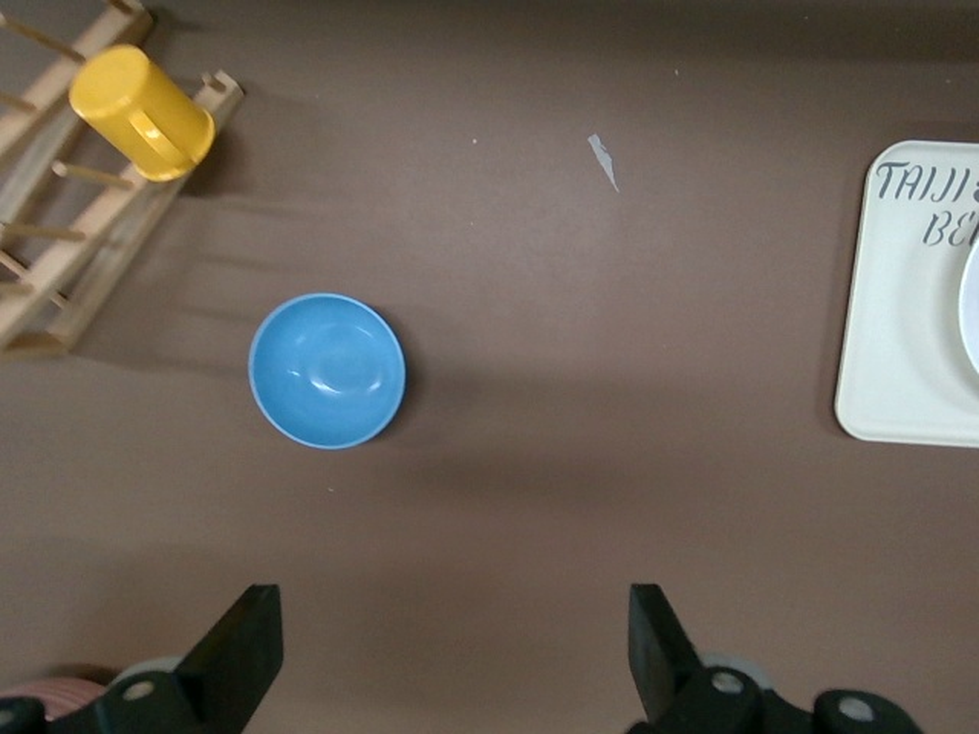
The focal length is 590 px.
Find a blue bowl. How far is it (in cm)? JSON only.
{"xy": [325, 360], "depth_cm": 54.1}
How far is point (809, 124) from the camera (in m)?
0.514
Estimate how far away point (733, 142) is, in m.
0.518
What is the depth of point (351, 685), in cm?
60.1
